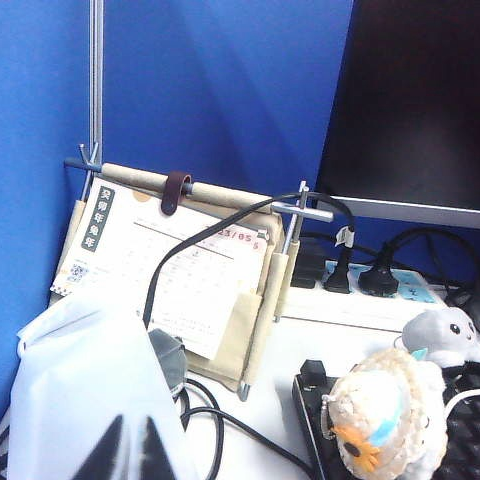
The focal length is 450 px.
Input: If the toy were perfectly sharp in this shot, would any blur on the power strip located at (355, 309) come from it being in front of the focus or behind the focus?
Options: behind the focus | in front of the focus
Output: behind the focus
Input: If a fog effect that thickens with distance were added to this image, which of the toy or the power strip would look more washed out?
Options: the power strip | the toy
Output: the power strip
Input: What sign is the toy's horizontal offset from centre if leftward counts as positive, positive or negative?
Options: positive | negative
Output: negative
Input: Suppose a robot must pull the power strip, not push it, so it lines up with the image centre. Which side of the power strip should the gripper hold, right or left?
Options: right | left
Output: left
